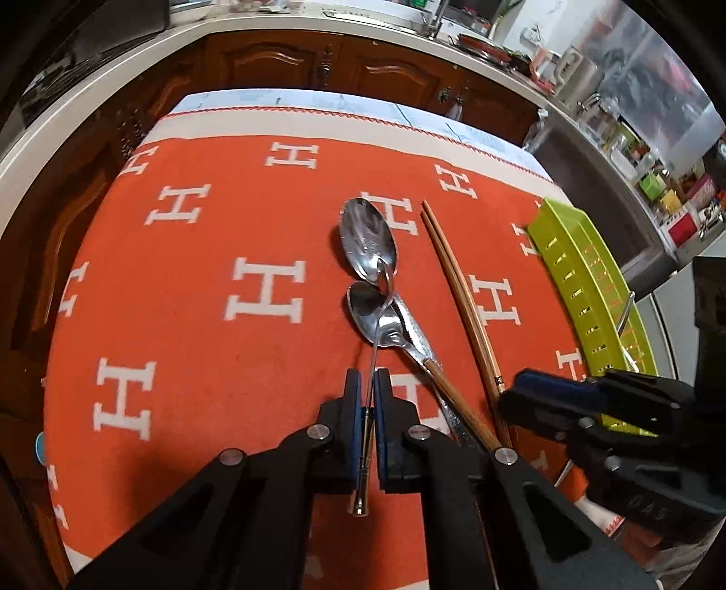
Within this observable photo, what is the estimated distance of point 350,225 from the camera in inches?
7.06

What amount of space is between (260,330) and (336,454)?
0.099 meters

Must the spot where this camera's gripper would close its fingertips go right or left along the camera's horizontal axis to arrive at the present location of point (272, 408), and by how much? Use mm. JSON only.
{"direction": "left", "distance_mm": 47}

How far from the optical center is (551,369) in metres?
0.197

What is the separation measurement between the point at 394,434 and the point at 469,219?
23.1 cm

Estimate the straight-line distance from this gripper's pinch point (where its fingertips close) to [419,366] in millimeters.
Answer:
51

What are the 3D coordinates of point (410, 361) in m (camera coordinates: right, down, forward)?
(0.031, 0.033, 0.169)

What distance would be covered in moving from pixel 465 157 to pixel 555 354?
27.4 centimetres

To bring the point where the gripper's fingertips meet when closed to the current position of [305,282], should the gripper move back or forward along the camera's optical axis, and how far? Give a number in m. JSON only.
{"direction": "forward", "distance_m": 0.045}

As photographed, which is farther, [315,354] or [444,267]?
[444,267]

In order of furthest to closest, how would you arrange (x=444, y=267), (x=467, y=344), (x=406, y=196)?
(x=406, y=196), (x=444, y=267), (x=467, y=344)

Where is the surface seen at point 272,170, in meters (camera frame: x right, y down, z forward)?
(-0.079, -0.121, 0.217)

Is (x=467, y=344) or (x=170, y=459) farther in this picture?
(x=467, y=344)

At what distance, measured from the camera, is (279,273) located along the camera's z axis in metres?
0.174

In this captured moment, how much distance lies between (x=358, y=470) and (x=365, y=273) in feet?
0.421

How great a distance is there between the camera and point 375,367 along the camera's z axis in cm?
16.0

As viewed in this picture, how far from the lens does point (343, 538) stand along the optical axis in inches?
4.41

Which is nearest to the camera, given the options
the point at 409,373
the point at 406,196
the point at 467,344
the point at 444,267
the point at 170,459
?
the point at 170,459

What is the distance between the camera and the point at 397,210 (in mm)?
228

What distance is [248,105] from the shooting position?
0.274 meters

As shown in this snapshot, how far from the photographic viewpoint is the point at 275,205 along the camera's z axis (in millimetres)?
199

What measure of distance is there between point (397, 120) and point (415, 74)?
0.485 meters

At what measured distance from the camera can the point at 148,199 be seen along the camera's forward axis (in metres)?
0.173

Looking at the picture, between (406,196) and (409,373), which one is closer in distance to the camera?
(409,373)

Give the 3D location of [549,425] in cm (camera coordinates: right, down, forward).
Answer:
(9.2, 5.8, 10.4)

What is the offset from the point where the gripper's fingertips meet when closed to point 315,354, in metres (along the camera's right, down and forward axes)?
(-0.026, -0.008, 0.026)

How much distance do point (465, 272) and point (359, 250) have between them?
95mm
